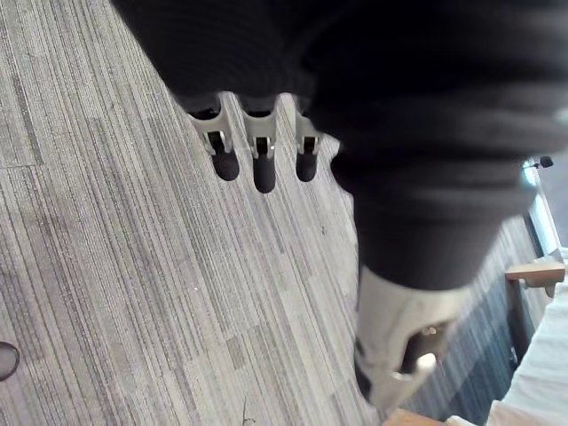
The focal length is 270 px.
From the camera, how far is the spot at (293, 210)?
It's roughly 808 millimetres from the lens.
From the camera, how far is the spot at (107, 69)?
It's roughly 597 millimetres from the lens.
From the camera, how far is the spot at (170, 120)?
It's roughly 654 millimetres from the lens.
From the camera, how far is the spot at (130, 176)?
It's roughly 574 millimetres from the lens.
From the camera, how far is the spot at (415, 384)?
It's roughly 74 millimetres from the lens.
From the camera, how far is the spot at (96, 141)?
It's roughly 552 millimetres from the lens.
